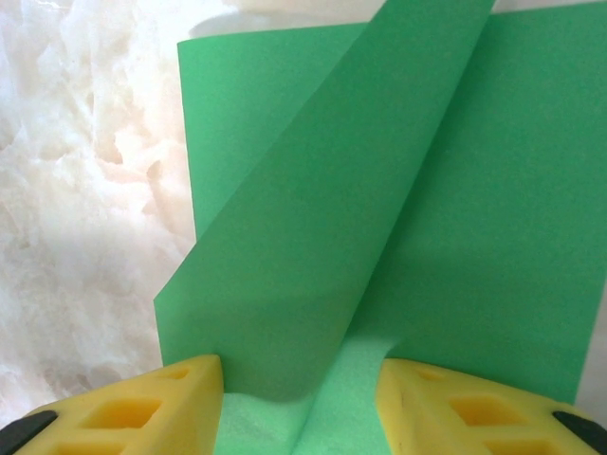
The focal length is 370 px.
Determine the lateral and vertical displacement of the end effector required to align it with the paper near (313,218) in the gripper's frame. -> 0.2cm right, then 3.8cm up.
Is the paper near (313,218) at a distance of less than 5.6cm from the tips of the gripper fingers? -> Yes.
